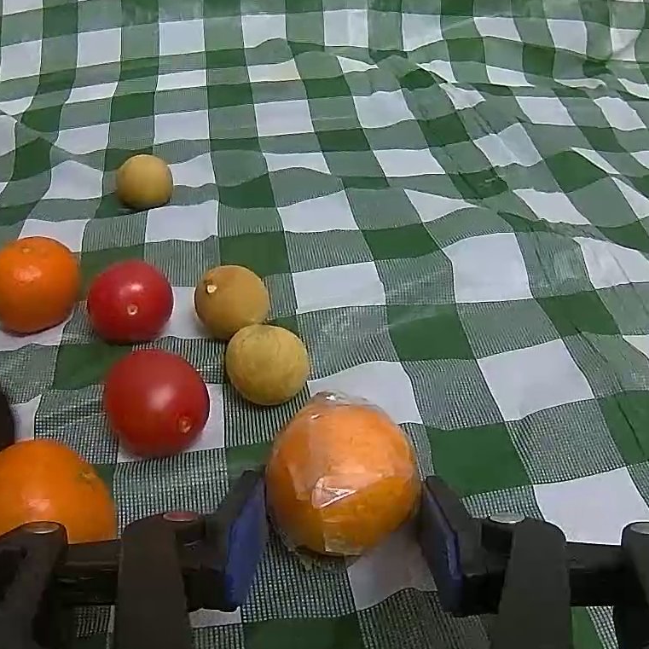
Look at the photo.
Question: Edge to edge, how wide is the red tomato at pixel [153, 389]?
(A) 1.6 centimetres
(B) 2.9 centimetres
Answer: B

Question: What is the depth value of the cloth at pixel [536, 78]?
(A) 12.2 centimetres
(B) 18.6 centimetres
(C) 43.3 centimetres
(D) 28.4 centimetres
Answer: C

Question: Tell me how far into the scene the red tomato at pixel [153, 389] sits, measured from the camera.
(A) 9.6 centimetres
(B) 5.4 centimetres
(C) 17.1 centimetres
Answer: C

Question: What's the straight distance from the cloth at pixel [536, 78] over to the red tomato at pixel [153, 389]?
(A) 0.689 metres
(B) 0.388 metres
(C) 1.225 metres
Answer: B

